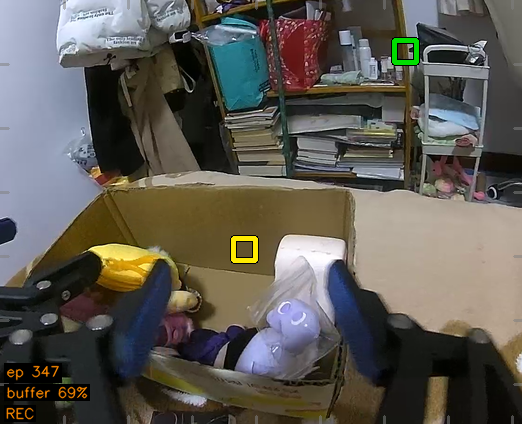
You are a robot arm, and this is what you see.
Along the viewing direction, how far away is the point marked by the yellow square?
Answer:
Approx. 28 cm.
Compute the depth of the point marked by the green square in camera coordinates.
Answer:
Approx. 68 cm.
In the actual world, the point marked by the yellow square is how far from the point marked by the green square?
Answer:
Approx. 78 cm.
